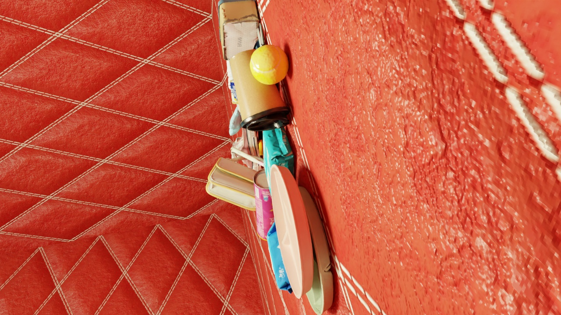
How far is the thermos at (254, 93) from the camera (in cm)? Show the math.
Edge pixels: (253, 49), (267, 130)
Actual size parallel to the image plane ≈ 15.0 cm
Apparent size = sqrt((267 - 253)^2 + (130 - 49)^2) = 82 px
Focal length ≈ 400 px
Depth = focal length * actual size / apparent size = 400 * 15.0 / 82 = 73.2 cm
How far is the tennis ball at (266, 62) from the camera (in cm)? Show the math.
Edge pixels: (268, 44), (268, 85)
Actual size parallel to the image plane ≈ 6.8 cm
Apparent size = 85 - 44 = 41 px
Depth = focal length * actual size / apparent size = 400 * 6.8 / 41 = 66.3 cm
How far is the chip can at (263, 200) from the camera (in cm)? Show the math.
Edge pixels: (262, 169), (266, 240)
Actual size parallel to the image plane ≈ 18.1 cm
Apparent size = sqrt((266 - 262)^2 + (240 - 169)^2) = 71 px
Depth = focal length * actual size / apparent size = 400 * 18.1 / 71 = 102.0 cm
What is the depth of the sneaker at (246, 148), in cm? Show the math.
Edge pixels: (243, 128), (248, 167)
Actual size parallel to the image plane ≈ 12.3 cm
Apparent size = sqrt((248 - 243)^2 + (167 - 128)^2) = 39 px
Depth = focal length * actual size / apparent size = 400 * 12.3 / 39 = 126.2 cm
